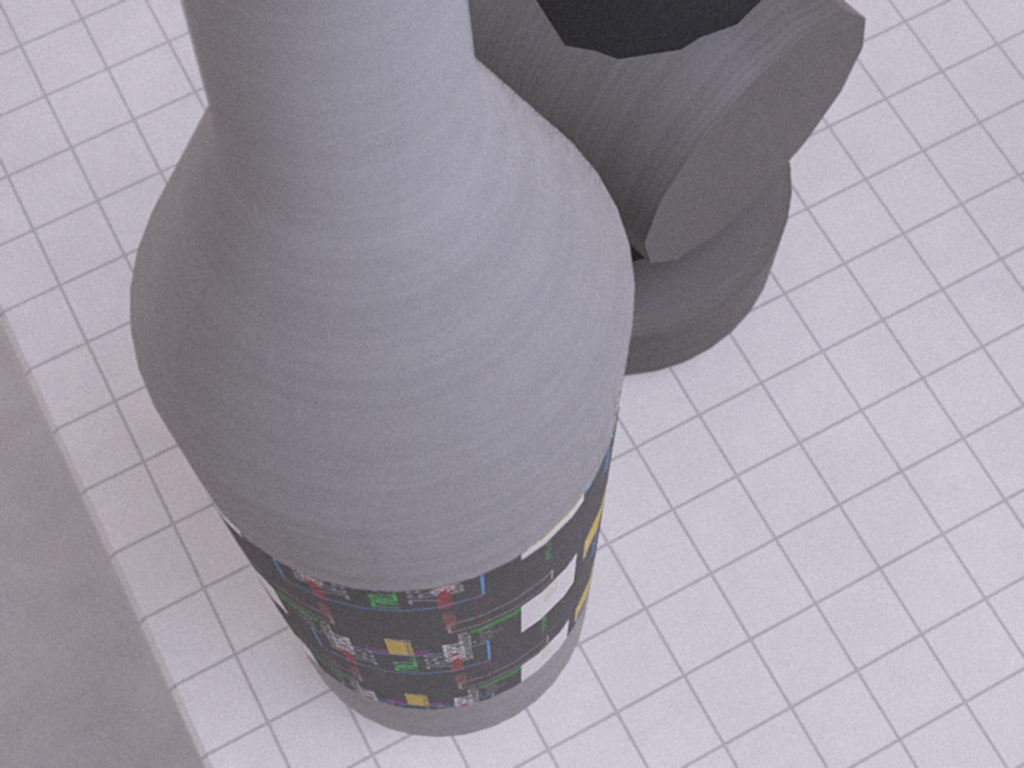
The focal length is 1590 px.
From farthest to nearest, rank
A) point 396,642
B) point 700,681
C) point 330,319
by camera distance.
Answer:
point 700,681
point 396,642
point 330,319

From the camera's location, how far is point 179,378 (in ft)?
0.731

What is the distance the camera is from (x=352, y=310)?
196 millimetres

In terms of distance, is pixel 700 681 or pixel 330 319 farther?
pixel 700 681

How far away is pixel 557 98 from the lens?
0.337 m

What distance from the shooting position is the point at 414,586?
0.258m

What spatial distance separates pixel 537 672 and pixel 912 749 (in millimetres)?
102

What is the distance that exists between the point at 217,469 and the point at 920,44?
315 millimetres

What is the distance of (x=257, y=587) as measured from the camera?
1.357ft

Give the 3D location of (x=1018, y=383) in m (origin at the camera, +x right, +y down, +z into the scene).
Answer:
(0.138, 0.000, 0.433)

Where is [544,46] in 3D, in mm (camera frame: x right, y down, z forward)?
(7, -71, 335)

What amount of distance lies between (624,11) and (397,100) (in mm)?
157

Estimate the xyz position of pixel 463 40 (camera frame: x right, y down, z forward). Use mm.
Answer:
(-5, -37, 172)

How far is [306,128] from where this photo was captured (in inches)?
6.60

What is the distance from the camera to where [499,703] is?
37.5cm

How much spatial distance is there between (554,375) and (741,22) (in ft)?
0.431

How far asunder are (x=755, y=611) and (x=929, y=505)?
5.5cm

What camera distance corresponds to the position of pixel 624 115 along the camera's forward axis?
0.329 m

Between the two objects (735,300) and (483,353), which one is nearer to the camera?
(483,353)

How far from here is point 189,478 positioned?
0.425m

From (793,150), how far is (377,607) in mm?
169

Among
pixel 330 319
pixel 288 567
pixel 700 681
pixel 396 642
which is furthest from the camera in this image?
pixel 700 681

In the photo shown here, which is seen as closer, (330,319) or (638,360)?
(330,319)
